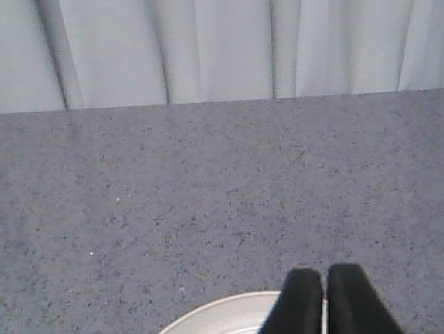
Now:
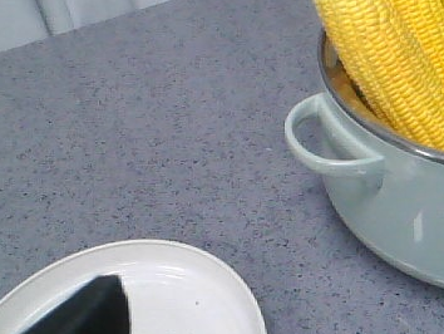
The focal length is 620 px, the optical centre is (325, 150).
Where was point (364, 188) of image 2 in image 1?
out of view
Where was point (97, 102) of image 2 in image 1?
[302, 164]
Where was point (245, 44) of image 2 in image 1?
out of view
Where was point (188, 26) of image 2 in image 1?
[395, 119]
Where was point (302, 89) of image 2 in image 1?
out of view
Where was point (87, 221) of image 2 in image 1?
[272, 266]
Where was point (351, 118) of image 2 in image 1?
out of view
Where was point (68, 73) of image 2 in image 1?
[283, 132]
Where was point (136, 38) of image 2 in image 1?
[346, 117]
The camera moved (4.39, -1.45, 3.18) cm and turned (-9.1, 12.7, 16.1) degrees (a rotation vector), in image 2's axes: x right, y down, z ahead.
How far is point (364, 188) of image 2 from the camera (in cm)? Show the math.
Same point in image 1: out of view, so can't triangulate
Estimated depth ~ 38.2 cm
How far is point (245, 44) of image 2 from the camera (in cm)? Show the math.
Same point in image 1: out of view, so can't triangulate
Estimated depth ~ 65.9 cm
